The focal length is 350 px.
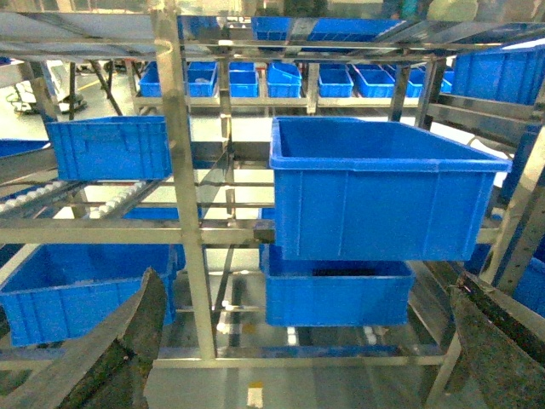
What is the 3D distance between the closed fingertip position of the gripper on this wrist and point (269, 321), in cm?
95.2

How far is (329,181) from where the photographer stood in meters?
0.505

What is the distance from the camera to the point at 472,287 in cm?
9.0

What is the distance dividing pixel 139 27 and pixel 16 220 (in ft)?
1.546

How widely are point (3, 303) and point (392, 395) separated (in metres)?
1.150

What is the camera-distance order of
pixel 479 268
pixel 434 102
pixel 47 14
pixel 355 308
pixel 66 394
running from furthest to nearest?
pixel 434 102 → pixel 355 308 → pixel 479 268 → pixel 47 14 → pixel 66 394

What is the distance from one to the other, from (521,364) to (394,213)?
48.2 centimetres

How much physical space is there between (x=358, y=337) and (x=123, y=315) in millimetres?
1339

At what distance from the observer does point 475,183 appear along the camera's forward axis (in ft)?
1.711

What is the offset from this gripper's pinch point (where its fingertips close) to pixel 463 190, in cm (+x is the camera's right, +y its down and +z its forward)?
(27.1, -5.6, 42.6)

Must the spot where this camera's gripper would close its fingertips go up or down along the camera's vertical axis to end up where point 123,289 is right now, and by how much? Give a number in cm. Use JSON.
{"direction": "down", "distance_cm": 18.7}

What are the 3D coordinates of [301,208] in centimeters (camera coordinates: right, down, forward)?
(3.1, -0.6, 52.2)

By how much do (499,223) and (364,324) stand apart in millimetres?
473

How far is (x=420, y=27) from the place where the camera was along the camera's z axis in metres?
0.606

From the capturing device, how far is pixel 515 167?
0.701 metres

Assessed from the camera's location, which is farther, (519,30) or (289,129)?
(289,129)

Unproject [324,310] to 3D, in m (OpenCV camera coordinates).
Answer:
(0.124, 0.287, 1.001)

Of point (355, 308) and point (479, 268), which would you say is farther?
point (355, 308)

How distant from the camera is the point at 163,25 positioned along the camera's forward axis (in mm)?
515

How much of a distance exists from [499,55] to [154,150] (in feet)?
3.550

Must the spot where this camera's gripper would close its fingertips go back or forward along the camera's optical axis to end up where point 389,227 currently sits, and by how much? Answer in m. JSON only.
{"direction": "forward", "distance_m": 0.444}

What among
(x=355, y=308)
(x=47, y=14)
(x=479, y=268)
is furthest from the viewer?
(x=355, y=308)

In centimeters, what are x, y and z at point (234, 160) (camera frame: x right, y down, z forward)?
(-18.6, -20.6, 137.7)

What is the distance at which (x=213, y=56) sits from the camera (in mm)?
1014

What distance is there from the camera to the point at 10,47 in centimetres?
90.4

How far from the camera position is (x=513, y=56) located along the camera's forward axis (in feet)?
3.285

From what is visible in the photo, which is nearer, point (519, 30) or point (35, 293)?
point (519, 30)
